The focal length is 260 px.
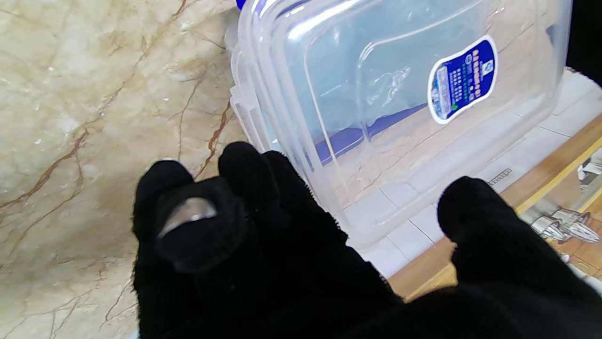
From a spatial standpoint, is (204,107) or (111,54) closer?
(111,54)

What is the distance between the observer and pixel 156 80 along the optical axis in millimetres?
177

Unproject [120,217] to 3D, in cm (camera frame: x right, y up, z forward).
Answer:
(-16.1, -4.4, 22.8)

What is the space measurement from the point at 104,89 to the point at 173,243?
0.147 metres

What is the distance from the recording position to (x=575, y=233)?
1.142 feet

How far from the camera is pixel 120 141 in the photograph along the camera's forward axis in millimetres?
189

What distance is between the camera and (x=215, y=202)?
0.266ft

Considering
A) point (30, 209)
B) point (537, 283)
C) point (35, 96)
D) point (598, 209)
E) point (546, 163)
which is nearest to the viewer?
point (537, 283)

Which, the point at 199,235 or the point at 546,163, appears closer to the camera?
the point at 199,235

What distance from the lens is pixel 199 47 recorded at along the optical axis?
0.584ft

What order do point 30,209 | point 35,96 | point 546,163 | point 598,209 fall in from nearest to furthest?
point 35,96 → point 30,209 → point 598,209 → point 546,163

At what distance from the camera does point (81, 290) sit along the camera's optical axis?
10.07 inches

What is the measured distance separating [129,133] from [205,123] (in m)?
0.055

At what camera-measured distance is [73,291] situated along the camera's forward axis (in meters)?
0.251

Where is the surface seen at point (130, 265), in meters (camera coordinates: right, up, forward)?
(-0.180, -0.102, 0.269)

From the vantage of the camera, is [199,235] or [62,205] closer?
[199,235]

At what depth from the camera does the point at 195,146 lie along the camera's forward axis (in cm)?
22.3

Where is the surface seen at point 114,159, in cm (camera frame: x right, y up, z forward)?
(-14.3, 0.7, 19.5)

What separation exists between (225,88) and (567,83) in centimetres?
76.1

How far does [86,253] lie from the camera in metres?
0.234

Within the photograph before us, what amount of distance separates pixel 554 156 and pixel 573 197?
0.093 m

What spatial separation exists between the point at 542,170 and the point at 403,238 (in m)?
0.274

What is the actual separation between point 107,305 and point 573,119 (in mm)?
827
